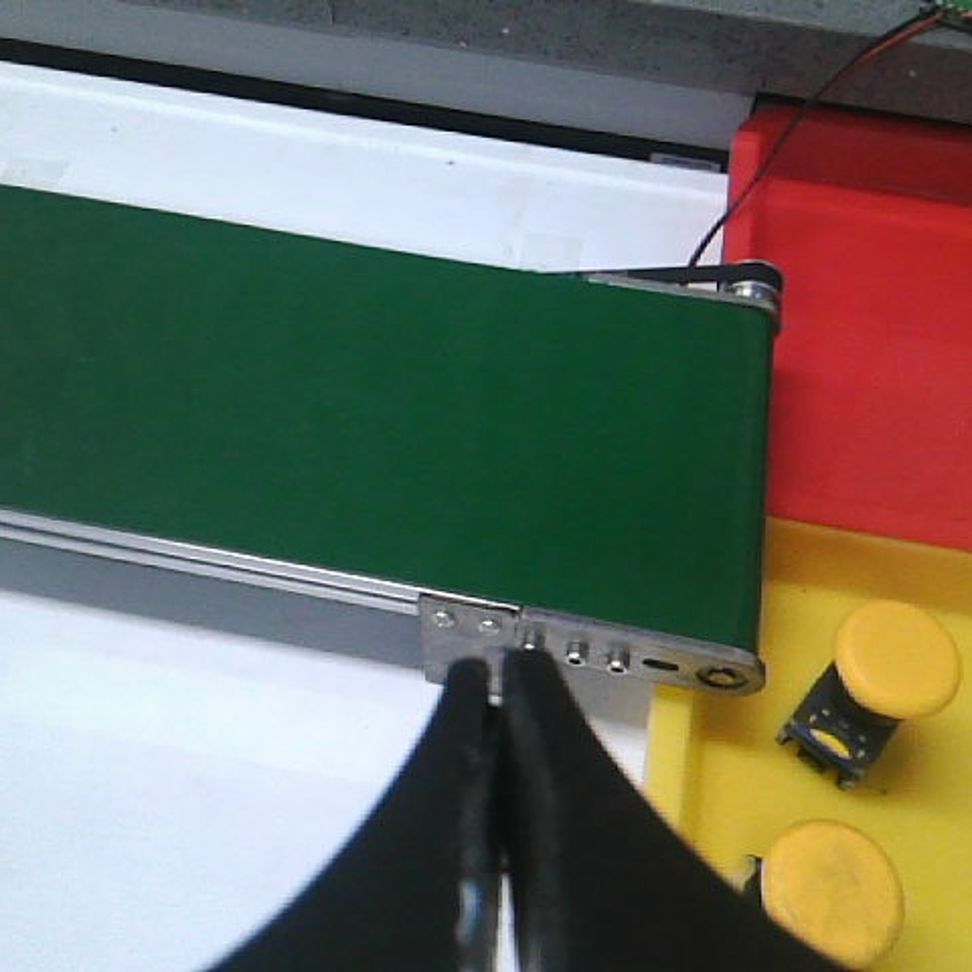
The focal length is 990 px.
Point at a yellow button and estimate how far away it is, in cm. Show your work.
Pixel: (896, 659)
Edges: (835, 660), (958, 660)
Apparent size = 958 − 835 = 123 px
Real size ≈ 3.7 cm
Depth = focal length × real size / apparent size = 990 × 3.7 / 123 = 29.8 cm
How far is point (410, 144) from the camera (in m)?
0.55
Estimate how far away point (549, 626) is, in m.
0.32
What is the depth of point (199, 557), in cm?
33.7
